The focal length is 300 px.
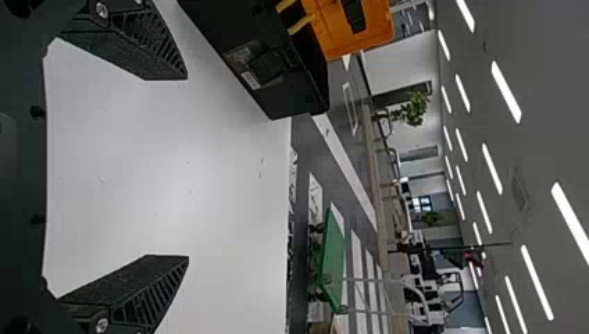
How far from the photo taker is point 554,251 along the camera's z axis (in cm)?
434.7

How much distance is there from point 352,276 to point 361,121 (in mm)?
4832

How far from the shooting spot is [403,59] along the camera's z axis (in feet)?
32.161

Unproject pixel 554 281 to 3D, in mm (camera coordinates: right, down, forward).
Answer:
(3878, 1760, 4539)

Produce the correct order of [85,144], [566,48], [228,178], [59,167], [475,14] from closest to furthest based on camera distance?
1. [59,167]
2. [85,144]
3. [228,178]
4. [566,48]
5. [475,14]

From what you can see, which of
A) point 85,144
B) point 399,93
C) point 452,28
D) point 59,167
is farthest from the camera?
point 399,93

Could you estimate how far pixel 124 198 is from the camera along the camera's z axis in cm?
33.3

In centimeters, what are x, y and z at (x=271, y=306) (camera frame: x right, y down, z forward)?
(-5.2, 26.8, 57.1)

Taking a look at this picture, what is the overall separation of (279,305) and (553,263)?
5.564 meters

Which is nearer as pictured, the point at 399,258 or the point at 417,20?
the point at 399,258

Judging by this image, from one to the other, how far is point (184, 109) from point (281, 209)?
330mm

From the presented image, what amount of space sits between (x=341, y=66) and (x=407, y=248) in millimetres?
4614

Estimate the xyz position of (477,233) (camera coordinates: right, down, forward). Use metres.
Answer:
(5.681, 2.151, 9.565)

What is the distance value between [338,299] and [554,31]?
3.848 metres

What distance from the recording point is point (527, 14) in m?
4.002

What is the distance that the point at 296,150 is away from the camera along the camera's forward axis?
3.016 metres

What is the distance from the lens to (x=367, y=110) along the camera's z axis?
28.327ft

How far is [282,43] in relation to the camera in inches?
21.09

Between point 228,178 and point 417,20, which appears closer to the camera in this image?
point 228,178

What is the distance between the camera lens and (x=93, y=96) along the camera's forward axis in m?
0.322

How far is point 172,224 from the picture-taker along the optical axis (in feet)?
1.278

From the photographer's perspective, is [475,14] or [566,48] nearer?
[566,48]

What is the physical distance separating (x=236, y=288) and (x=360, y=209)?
5.246 meters
